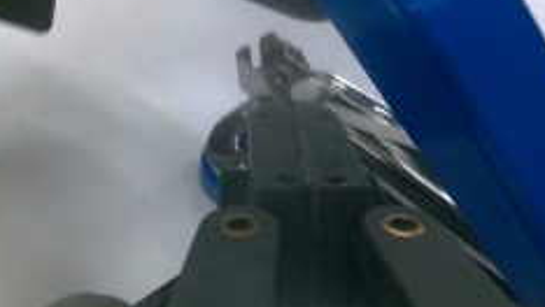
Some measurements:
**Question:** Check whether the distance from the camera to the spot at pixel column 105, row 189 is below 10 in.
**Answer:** yep

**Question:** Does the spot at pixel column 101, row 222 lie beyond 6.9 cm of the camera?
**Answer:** yep

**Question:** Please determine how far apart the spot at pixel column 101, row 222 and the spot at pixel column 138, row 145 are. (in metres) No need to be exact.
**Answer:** About 0.03 m.

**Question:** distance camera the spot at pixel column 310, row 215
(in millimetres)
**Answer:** It's about 75 mm away.

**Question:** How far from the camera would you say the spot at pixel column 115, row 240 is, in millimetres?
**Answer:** Roughly 154 mm.

